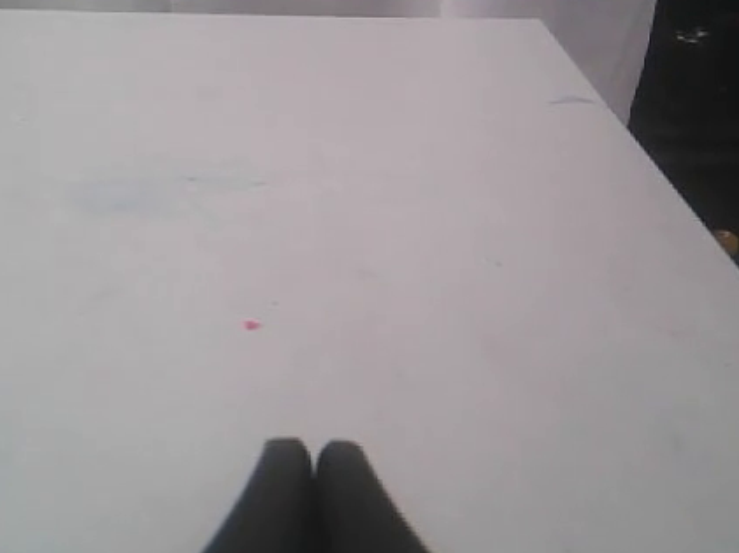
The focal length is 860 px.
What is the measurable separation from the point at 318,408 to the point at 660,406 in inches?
5.87

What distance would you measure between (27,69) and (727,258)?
479 millimetres

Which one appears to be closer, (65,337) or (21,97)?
(65,337)

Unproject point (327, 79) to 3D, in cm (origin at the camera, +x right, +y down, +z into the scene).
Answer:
(-3.1, -14.5, 63.5)

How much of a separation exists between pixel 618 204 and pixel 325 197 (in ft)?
0.570

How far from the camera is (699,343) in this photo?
42.7cm

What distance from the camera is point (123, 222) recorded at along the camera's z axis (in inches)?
18.40

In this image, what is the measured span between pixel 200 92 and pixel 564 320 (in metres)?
0.313

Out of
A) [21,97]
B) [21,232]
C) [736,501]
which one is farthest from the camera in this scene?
[21,97]

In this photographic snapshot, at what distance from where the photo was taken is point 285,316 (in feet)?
1.359

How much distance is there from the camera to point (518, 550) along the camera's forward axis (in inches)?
12.66

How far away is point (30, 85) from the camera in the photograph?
591 millimetres

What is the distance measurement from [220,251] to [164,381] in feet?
0.328

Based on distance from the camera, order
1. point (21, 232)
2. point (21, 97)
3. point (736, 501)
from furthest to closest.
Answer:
point (21, 97)
point (21, 232)
point (736, 501)

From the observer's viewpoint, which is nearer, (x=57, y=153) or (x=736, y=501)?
(x=736, y=501)

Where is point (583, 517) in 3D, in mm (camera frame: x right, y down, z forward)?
(80, 91, 337)

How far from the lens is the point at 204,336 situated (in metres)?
0.399

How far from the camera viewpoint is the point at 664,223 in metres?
0.512

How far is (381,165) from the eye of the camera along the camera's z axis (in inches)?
21.22

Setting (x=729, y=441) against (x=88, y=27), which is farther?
(x=88, y=27)

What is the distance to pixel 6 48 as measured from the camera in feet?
2.100

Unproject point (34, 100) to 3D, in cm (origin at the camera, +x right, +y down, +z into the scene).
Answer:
(-22.7, -11.9, 57.2)

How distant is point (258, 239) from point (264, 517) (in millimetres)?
377
